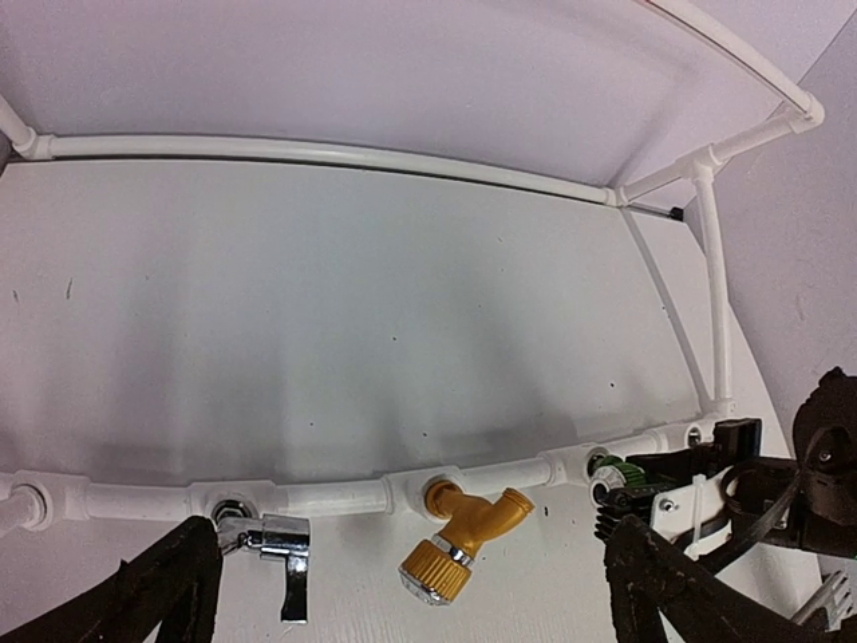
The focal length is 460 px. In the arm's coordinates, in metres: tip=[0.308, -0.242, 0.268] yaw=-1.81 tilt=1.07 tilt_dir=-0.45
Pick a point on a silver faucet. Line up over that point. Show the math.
Silver faucet: at (275, 539)
Spot straight below the gripper: (308, 563)
Offset right in the image ≈ -0.022 m
Offset up in the image ≈ 0.012 m
Image right, in the arm's axes = (cos(yaw), sin(yaw)) = (cos(-1.81), sin(-1.81)) = (-0.237, -0.972)
Image up, in the arm's axes = (-sin(yaw), cos(yaw)) = (0.972, -0.237)
Move = offset right * image right + offset up * image up = -0.022 * (-0.237, -0.972) + 0.012 * (0.972, -0.237) = (0.017, 0.019) m
Target = tip + move = (0.308, -0.242) + (0.017, 0.019) = (0.325, -0.223) m
Length of the move = sqrt(0.017^2 + 0.019^2) = 0.025 m
Already lined up (within 0.02 m)? 0.025 >= 0.02, so no
